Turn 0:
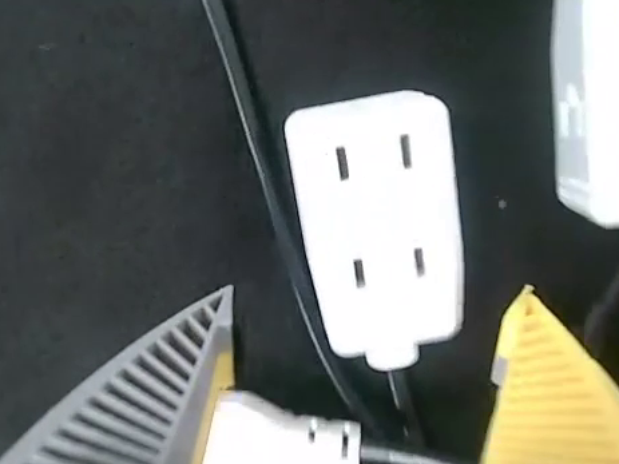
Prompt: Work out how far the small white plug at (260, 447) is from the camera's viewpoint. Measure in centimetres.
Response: 13.3

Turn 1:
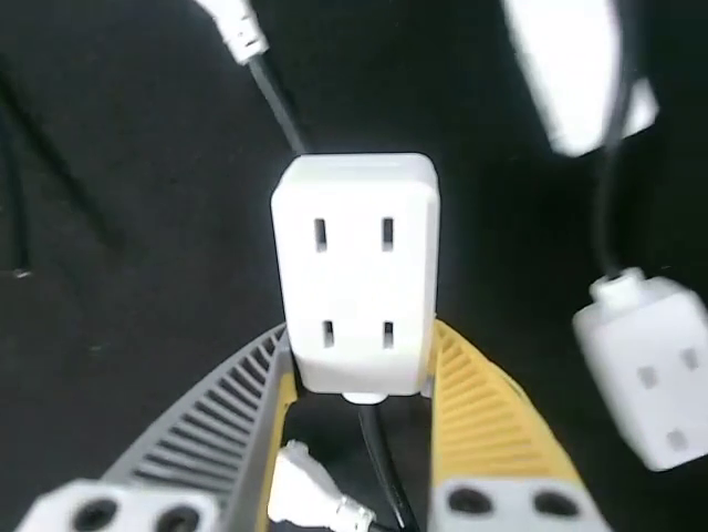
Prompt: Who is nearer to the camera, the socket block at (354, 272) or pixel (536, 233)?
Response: socket block at (354, 272)

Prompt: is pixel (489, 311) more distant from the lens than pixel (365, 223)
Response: yes

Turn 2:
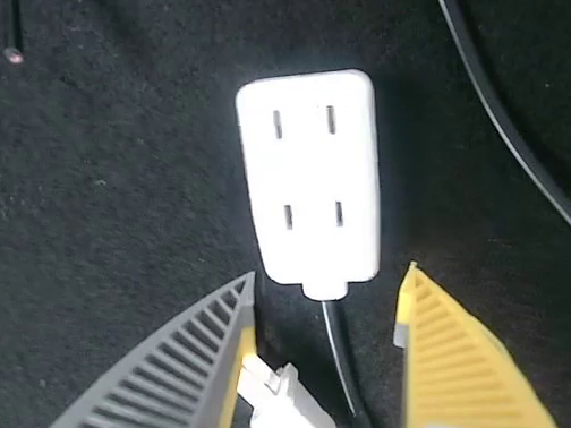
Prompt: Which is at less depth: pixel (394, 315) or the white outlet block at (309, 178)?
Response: white outlet block at (309, 178)

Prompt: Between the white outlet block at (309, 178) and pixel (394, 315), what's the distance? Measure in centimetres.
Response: 5.0

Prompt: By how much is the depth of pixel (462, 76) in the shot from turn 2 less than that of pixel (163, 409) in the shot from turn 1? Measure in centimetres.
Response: 6.0

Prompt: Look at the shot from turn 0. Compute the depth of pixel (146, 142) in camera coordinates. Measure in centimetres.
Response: 13.7

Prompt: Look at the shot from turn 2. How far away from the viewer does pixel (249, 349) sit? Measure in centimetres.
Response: 11.4

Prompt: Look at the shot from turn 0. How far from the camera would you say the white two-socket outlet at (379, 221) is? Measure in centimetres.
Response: 12.2

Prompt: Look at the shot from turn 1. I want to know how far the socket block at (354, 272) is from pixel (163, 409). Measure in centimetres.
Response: 11.7

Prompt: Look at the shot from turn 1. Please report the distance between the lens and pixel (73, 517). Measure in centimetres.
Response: 6.9

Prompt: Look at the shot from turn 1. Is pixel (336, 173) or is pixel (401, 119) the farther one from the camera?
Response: pixel (401, 119)

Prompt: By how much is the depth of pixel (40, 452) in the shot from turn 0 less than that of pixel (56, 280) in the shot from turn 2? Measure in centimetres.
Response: 8.0

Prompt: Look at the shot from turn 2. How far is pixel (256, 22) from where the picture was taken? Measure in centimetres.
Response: 13.4

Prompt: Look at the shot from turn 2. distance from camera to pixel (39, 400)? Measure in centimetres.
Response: 17.4

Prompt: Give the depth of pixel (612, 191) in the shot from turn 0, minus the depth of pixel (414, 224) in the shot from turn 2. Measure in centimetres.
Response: -2.0

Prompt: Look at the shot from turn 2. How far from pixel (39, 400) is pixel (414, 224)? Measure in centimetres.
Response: 13.6

